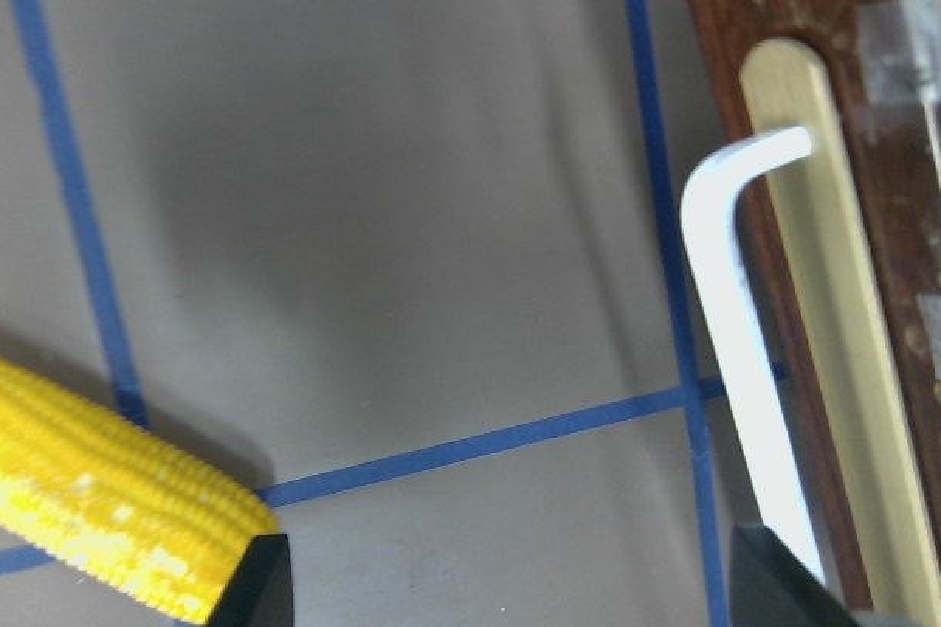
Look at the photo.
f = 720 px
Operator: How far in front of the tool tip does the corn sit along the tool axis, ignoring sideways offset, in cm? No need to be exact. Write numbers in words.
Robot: nine centimetres
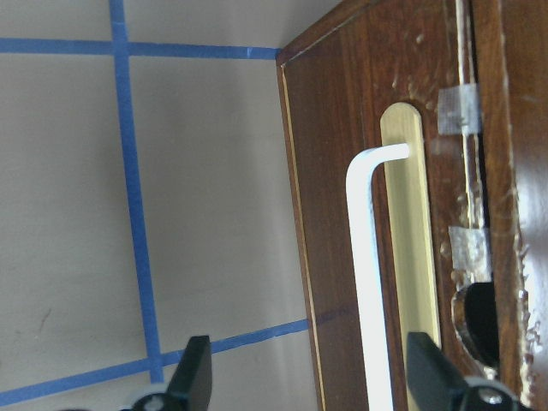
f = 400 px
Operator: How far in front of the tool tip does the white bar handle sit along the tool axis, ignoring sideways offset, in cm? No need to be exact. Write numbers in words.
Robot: four centimetres
